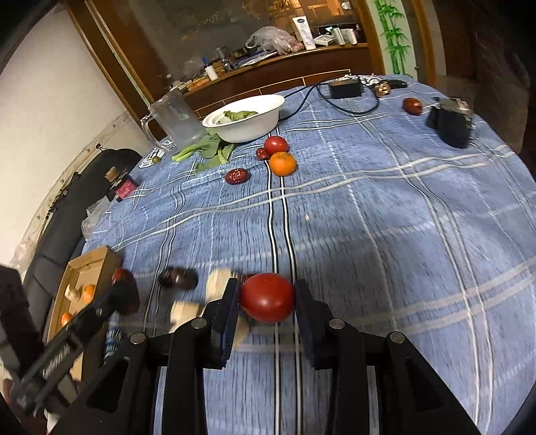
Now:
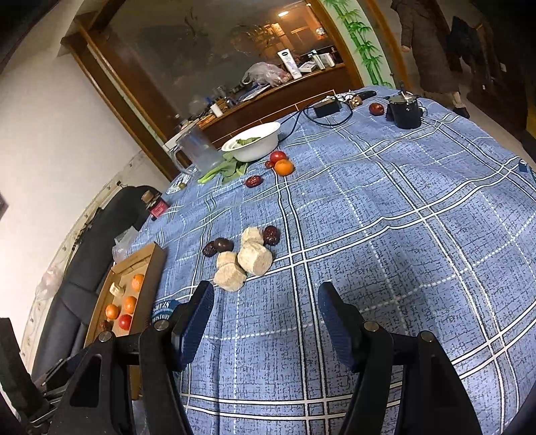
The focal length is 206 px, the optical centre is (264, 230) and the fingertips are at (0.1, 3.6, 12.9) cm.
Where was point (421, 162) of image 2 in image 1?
[476, 209]
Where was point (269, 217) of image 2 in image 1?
[252, 247]
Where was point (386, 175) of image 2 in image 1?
[434, 221]
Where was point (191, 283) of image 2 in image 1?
[144, 318]
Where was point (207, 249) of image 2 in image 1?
[164, 276]
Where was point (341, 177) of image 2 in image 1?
[368, 203]
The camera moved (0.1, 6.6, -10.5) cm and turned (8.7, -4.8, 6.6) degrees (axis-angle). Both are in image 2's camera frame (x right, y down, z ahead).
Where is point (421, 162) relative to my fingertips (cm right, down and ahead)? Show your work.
Same point in image 1: (476, 209)
Lens distortion: too large to triangulate
Depth ≈ 21.1 cm
Right of the camera ≈ 21.7 cm
Down from the camera ≈ -9.5 cm
From the fingertips = (right, down, depth) - fingertips = (21.7, -9.5, 21.1) - (0.1, 3.6, 12.9) = (21.6, -13.1, 8.2) cm
Would the fingertips close on that exact spot? no
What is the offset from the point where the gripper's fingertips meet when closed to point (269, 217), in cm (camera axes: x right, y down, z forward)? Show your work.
Same point in image 1: (252, 247)
Lens distortion: small
Corrected for the turn = (252, 247) rotated by (-8.7, 4.8, -6.6) degrees = (273, 279)
Disparity in y = 279 - 217 = 62 px
Pixels from centre = 279 - 230 = 49 px
Depth = (focal length × move down - pixels from centre × move ahead) / disparity = (206 × 6.6 - 49 × (-10.5)) / 62 = (1359.6 - (-514.5)) / 62 = 1874.1 / 62 = 30.2 cm
Right of the camera = (x - centre x) × depth / focal length = (269 - 264) × 30.2 / 206 = 0.7 cm
Down from the camera = (y - centre y) × depth / focal length = (217 - 230) × 30.2 / 206 = -1.9 cm
From the fingertips = (right, down, depth) - fingertips = (0.7, -1.9, 30.2) - (0.1, 3.6, 12.9) = (0.6, -5.5, 17.3) cm
Would the fingertips close on that exact spot? no
